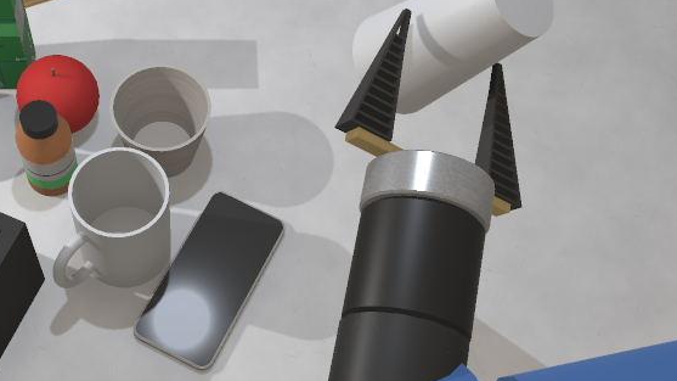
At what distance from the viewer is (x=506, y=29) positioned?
1.793 ft

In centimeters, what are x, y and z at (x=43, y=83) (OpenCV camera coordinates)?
(-25.8, -9.4, 85.2)

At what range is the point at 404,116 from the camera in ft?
3.172

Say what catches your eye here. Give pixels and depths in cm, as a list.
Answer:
- cup (162, 115): 91.6 cm

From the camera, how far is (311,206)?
2.987 ft

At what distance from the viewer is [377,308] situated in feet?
1.640

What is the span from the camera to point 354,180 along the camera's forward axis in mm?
928

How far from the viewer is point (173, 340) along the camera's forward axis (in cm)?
82.8

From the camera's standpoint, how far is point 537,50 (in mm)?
1024

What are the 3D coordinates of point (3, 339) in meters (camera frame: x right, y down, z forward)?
(-0.274, 0.121, 0.795)

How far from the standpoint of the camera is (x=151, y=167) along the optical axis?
79.5 cm
